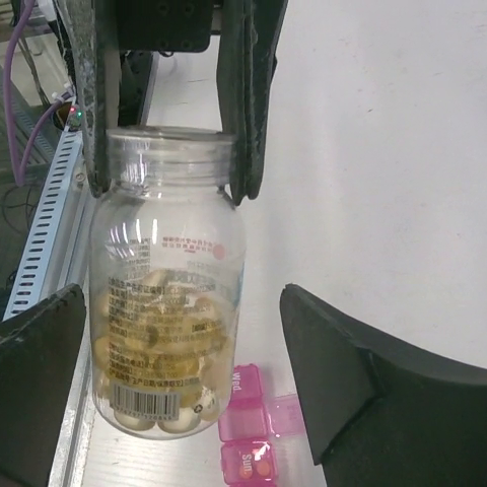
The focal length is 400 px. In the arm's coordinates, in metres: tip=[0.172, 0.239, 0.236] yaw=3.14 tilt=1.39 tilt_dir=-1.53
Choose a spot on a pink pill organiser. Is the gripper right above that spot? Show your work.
Pink pill organiser: pixel (252, 420)
Spot straight below the gripper: (183, 293)
Gap right in the image ≈ 0.008 m
Gap up in the image ≈ -0.027 m
Image right, in the arm's axes = (cos(yaw), sin(yaw)) = (cos(3.14), sin(3.14)) = (-1.000, 0.002)
Image up, in the arm's axes = (-sin(yaw), cos(yaw)) = (-0.002, -1.000)
Move = gap right × image right + gap up × image up = 0.008 × (-1.000, 0.002) + (-0.027) × (-0.002, -1.000) = (-0.008, 0.027) m
Goal = tip + move = (0.172, 0.239) + (-0.008, 0.027) = (0.164, 0.266) m
Length of the move = √((-0.008)² + 0.027²) = 0.028 m
Lined up (within 0.02 m)? 0.028 ≥ 0.02, so no
